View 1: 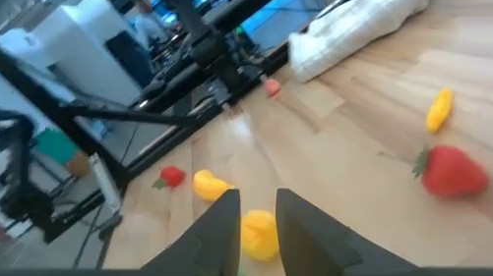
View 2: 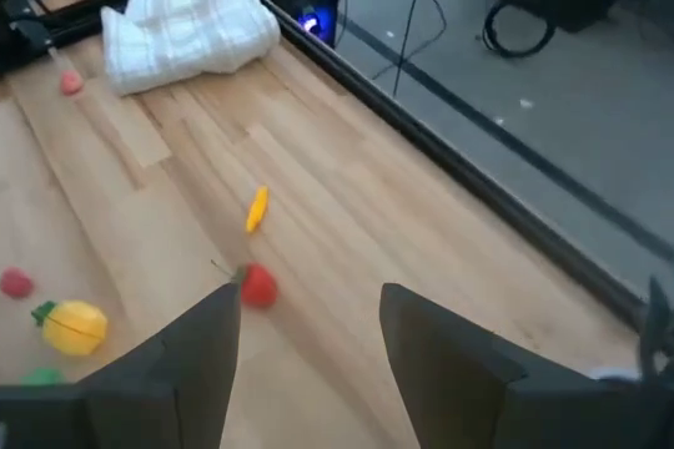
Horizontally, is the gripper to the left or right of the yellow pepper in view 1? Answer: Left.
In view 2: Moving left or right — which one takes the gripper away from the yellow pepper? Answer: Right.
